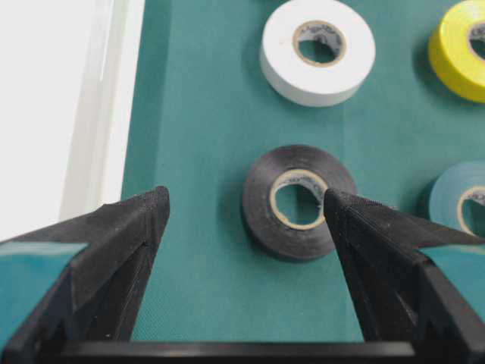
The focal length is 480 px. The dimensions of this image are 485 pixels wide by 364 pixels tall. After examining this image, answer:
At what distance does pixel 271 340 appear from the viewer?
0.272 meters

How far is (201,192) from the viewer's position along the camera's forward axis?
0.973ft

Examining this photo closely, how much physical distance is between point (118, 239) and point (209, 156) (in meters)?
0.187

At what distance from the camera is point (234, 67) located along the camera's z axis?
328 mm

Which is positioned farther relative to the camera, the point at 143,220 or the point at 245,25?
the point at 245,25

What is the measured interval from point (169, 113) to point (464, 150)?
19.8cm

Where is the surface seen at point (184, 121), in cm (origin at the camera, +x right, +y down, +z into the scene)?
(-3.2, -3.7, 31.1)

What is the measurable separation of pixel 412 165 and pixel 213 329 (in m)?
0.165

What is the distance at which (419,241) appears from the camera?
0.104 meters

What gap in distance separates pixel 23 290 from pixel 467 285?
82mm

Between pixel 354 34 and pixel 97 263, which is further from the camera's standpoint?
pixel 354 34

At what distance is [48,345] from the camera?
88 mm

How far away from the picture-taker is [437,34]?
336mm

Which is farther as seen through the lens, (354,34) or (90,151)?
(354,34)

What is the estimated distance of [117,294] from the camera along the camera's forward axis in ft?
0.434

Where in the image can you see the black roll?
(298,244)

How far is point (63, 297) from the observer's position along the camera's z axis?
0.093 m

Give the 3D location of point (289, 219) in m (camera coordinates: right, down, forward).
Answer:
(0.034, 0.025, 0.296)
